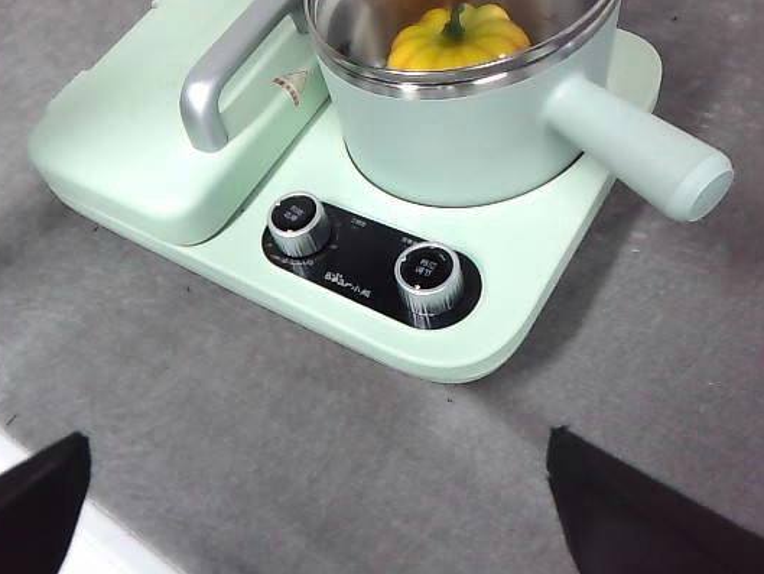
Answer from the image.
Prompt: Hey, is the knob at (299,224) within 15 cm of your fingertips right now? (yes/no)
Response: no

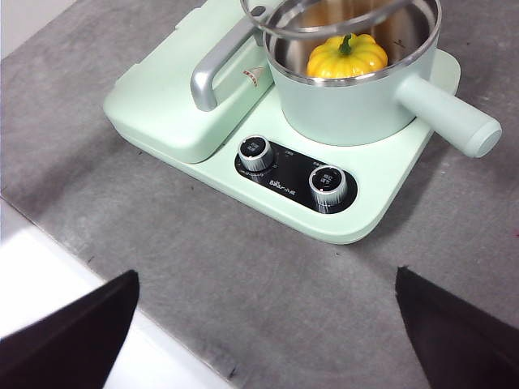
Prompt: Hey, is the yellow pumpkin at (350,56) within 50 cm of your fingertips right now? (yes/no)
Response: yes

